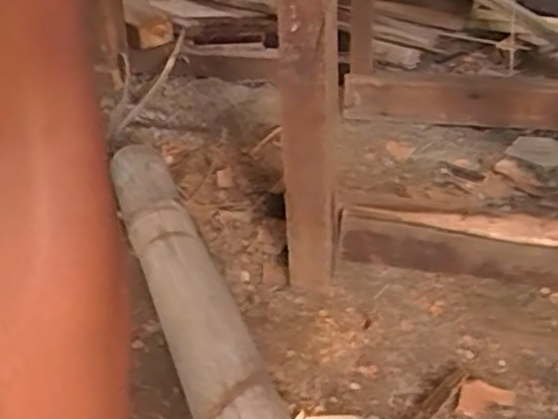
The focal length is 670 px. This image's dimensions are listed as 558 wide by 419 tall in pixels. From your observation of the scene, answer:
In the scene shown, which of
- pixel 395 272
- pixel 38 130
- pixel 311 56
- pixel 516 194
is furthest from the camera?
pixel 516 194

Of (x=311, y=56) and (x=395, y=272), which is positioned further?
(x=395, y=272)

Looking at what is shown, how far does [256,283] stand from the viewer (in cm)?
67.0

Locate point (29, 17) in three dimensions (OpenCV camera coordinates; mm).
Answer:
(-72, -56, 193)

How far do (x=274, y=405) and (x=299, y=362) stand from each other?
4.31 inches

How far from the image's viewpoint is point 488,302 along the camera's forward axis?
63.8 cm

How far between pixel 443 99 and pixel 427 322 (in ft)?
1.258

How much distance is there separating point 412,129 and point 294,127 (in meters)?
0.395

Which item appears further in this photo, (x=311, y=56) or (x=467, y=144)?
(x=467, y=144)

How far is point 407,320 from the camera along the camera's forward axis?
624 millimetres

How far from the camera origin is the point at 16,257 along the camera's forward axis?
0.221 meters

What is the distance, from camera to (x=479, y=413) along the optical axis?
1.780 feet

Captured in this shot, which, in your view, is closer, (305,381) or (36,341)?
(36,341)

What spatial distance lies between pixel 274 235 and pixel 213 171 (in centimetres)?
14.6

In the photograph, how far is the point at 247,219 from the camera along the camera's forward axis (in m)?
0.746

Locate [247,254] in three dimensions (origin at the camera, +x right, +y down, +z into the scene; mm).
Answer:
(-30, 43, 699)

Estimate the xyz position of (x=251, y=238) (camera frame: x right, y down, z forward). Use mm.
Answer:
(-27, 27, 723)

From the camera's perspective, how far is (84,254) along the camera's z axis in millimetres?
229

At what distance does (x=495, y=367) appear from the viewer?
0.581m

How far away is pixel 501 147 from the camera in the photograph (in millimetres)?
878

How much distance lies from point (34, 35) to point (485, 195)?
687mm

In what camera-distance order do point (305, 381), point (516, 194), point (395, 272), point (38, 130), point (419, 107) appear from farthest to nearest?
point (419, 107), point (516, 194), point (395, 272), point (305, 381), point (38, 130)

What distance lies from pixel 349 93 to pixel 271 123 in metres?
0.122
